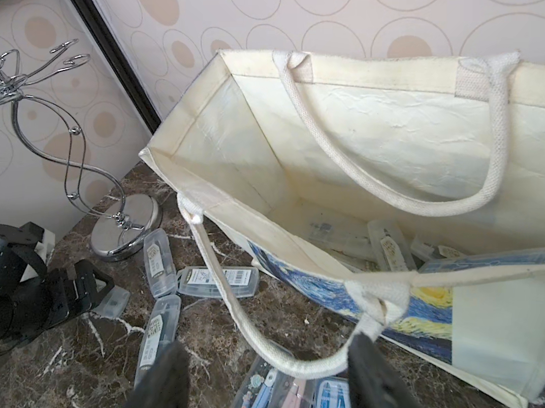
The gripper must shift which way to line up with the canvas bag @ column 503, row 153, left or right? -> In the photo, the canvas bag @ column 503, row 153 is found to the right of the gripper.
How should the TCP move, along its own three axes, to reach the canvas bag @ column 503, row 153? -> The TCP reaches the canvas bag @ column 503, row 153 after a tool-frame translation of 7.1 in to the right, 1.0 in down and 7.0 in forward.
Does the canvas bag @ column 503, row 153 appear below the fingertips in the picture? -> No.
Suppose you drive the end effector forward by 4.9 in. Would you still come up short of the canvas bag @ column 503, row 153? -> yes
